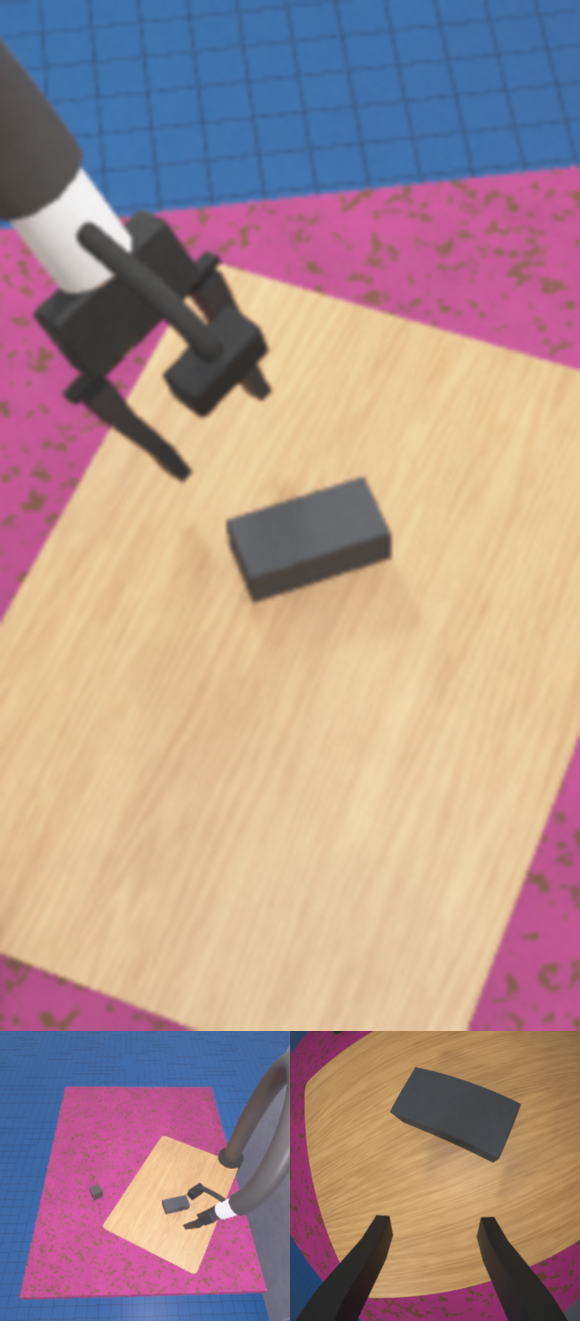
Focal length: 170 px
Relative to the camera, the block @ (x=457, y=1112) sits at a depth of 9.8 cm.
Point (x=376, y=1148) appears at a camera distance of 14.0 cm.
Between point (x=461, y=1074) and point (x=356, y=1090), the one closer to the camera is point (x=461, y=1074).
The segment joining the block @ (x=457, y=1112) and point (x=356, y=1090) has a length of 12.2 cm.
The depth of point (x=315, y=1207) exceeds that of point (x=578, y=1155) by 5.6 cm.
